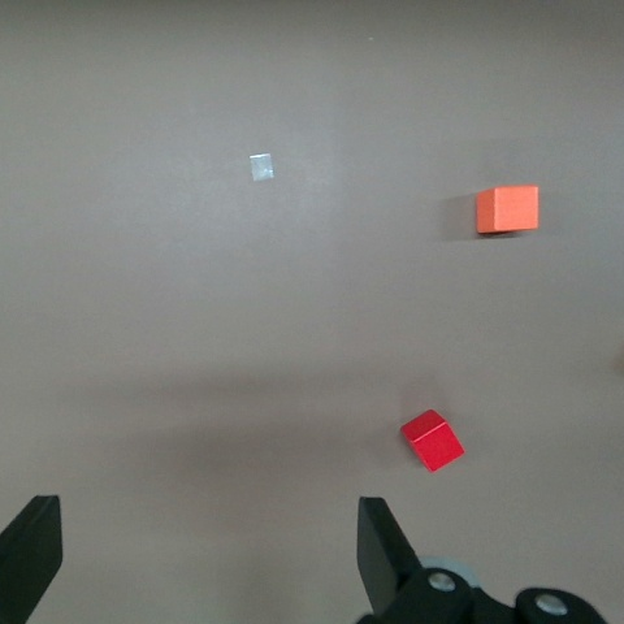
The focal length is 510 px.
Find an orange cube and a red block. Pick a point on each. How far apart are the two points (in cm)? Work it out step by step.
Orange cube: at (506, 208), depth: about 56.6 cm
Red block: at (430, 436), depth: about 59.9 cm
Difference across the image: about 27.5 cm
Depth difference = 59.9 - 56.6 = 3.3 cm
Total distance = sqrt(difference across the image^2 + depth difference^2) = sqrt(27.5^2 + 3.3^2) = 27.7 cm
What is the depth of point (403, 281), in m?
0.623
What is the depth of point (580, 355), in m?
0.633
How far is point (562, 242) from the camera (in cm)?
61.6
